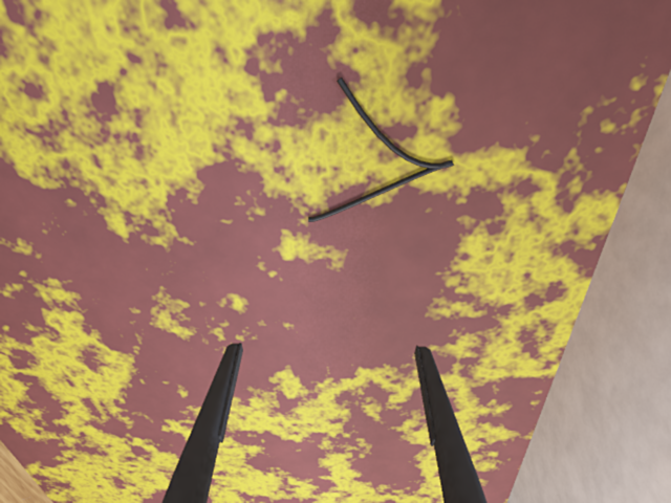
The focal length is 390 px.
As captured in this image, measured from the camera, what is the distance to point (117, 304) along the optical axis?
0.521 meters

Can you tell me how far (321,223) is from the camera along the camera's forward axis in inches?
17.15

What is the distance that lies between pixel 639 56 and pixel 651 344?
23.64 inches

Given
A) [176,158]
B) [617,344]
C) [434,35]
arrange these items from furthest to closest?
[617,344]
[176,158]
[434,35]

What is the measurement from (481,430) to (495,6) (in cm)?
57.1

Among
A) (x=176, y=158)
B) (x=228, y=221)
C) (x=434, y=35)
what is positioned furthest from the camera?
(x=228, y=221)

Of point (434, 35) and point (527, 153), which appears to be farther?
point (527, 153)

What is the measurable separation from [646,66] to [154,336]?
2.054ft

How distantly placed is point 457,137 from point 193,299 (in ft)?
1.215

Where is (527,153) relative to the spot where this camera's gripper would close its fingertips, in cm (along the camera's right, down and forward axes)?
(18.8, -12.9, 24.1)

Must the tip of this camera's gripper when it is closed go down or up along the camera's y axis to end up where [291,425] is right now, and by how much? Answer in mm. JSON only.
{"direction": "down", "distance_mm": 251}

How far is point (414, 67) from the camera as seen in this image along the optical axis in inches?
13.61

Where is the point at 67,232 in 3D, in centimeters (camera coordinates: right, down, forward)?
(-31.7, -2.3, 46.4)

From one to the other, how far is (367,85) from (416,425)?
20.09 inches

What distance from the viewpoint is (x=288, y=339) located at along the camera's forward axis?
21.05 inches

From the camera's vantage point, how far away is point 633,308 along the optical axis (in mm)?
761

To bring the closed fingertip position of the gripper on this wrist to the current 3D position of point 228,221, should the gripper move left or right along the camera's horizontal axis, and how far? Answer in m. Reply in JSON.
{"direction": "left", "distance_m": 0.119}

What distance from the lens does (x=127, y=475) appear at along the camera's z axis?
2.497ft

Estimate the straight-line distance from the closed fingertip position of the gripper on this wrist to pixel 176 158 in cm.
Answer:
33.9

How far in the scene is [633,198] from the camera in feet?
2.496

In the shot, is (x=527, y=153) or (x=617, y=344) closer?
(x=527, y=153)

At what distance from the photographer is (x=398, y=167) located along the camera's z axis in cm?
39.5

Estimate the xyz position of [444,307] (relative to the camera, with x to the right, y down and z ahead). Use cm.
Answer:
(13.5, 7.0, 48.8)

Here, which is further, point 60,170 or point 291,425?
point 291,425

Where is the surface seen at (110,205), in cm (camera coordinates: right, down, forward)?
(-25.3, -5.1, 44.1)

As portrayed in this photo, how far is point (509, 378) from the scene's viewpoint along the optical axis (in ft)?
1.797

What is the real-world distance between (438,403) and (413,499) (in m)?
0.757
